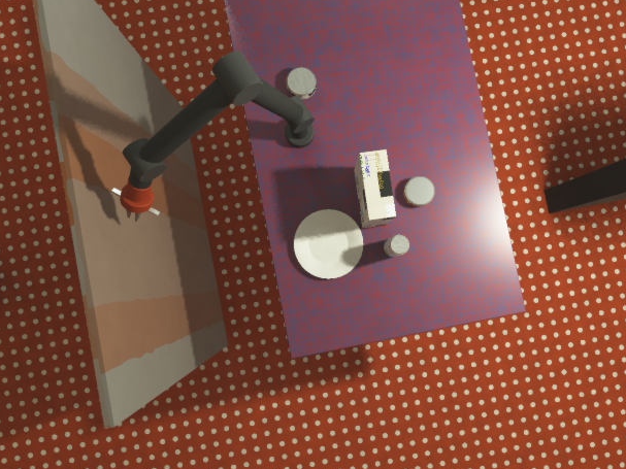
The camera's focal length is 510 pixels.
Prompt: Estimate how far the can at pixel (x=301, y=82) lies from the plate at pixel (x=328, y=243) in the physical scene. Report lengths in m.
Response: It comes to 0.46 metres.

Prompt: How far do you reckon pixel (x=586, y=361) is from the box at pixel (x=374, y=189)? Report lengths in m.
Response: Straight line: 1.64 metres.

Prompt: am i right that the plate at pixel (x=328, y=243) is further from camera than the box at pixel (x=374, y=189)
Write 1 for yes and 0 for no.
Response: 1

Prompt: What is the distance between pixel (x=301, y=243) and pixel (x=302, y=95), measured point to point? Report lengths in m.
Response: My estimate is 0.42 metres.

Prompt: Find the distance between the can at pixel (x=301, y=82) and the camera. Report lengths in m.
Response: Depth: 1.44 metres.

Prompt: Give me the direct distance from pixel (x=140, y=181) to pixel (x=301, y=136). Report lengths in m.
Response: Somewhere around 0.47 metres.

Prompt: Checking: how far is pixel (x=256, y=221) from my camera right now? Report lengths in m.
Response: Depth: 2.33 metres.

